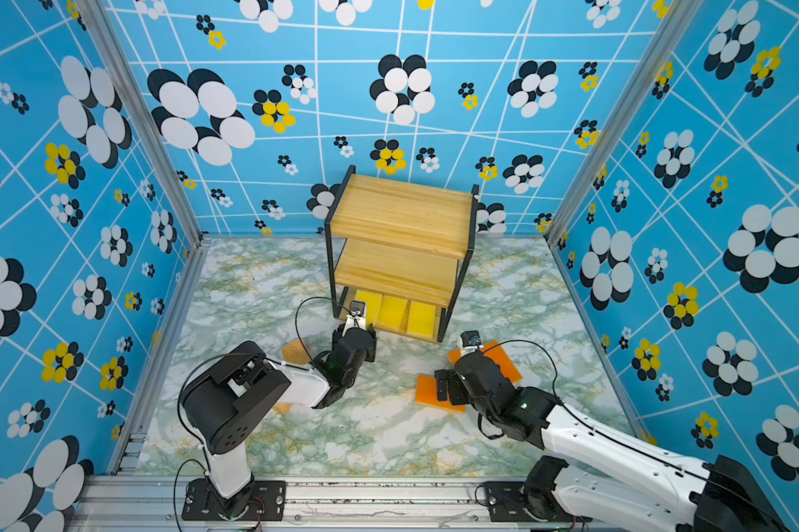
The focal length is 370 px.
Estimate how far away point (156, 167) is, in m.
1.02
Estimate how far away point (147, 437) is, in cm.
83.8
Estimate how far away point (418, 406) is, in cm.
87.9
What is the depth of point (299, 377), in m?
0.59
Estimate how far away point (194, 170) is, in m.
1.07
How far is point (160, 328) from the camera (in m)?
1.07
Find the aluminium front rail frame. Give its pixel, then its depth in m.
(322, 519), 0.738 m
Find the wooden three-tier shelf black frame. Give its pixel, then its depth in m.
(386, 238), 0.752 m
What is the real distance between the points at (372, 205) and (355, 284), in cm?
19.3
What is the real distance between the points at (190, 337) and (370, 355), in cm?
54.0
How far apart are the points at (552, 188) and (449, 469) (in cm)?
84.3
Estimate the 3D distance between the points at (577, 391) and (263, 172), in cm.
101.2
